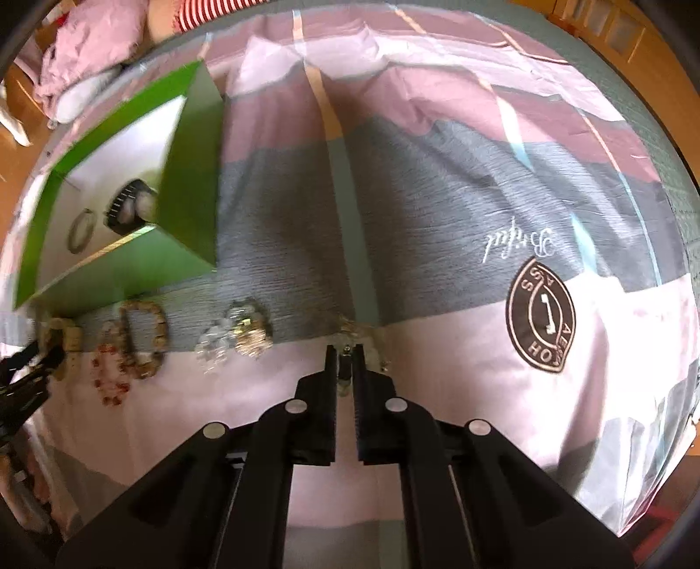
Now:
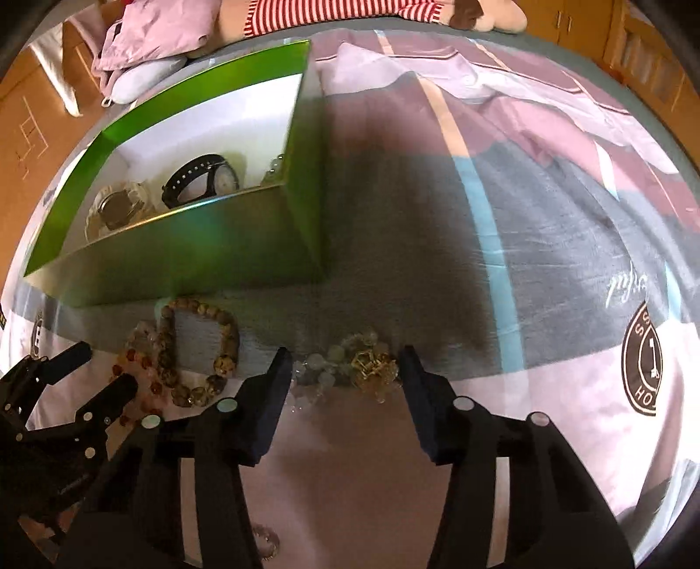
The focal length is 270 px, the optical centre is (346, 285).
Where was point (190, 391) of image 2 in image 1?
[142, 367]
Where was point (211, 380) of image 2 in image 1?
[153, 355]
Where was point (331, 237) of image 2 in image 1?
[222, 235]
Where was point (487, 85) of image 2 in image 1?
[386, 56]
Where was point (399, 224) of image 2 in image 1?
[271, 215]
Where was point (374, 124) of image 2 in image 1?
[263, 123]
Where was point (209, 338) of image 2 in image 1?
[149, 325]
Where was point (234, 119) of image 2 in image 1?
[154, 137]
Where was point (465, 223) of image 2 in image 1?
[328, 204]
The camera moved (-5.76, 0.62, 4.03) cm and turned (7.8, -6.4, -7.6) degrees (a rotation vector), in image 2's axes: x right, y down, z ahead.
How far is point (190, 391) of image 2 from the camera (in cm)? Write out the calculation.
In image 1: (142, 367)
Lens distortion: too large to triangulate
Depth ≈ 12.4 cm
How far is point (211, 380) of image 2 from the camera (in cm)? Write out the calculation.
In image 1: (153, 355)
Lens distortion: too large to triangulate
Depth ≈ 12.2 cm
